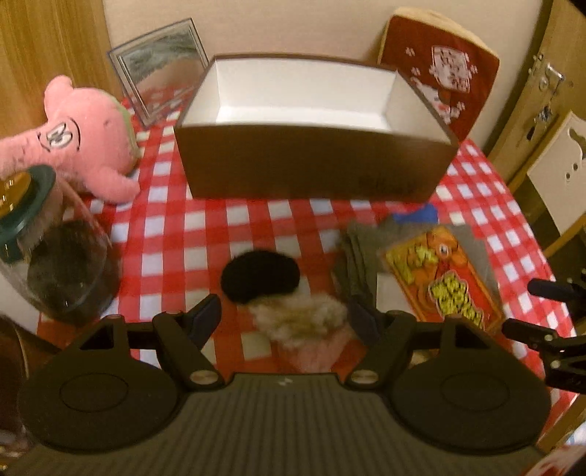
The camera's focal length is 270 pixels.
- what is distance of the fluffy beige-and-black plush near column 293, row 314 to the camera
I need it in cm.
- 25 centimetres
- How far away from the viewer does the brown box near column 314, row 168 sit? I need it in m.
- 0.31 metres
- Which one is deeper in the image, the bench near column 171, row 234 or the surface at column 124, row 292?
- The bench near column 171, row 234
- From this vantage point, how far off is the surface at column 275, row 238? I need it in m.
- 0.33 metres
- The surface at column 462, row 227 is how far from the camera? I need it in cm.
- 29 centimetres
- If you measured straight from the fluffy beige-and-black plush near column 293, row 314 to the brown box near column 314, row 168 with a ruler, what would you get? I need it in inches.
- 7 inches
